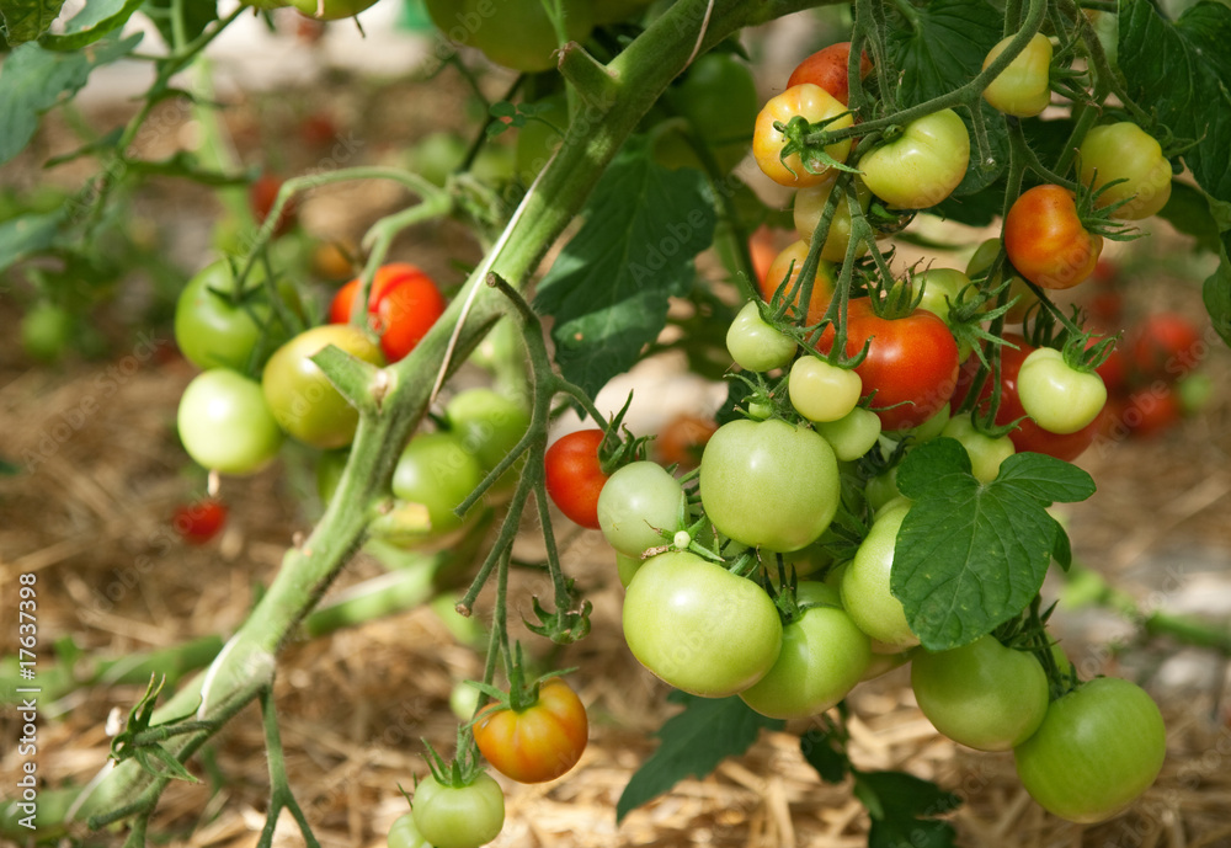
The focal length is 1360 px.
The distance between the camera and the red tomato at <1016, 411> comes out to 572 mm.
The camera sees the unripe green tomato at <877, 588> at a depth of 505 mm.
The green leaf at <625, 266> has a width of 62 mm.
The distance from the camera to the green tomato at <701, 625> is 492 mm.
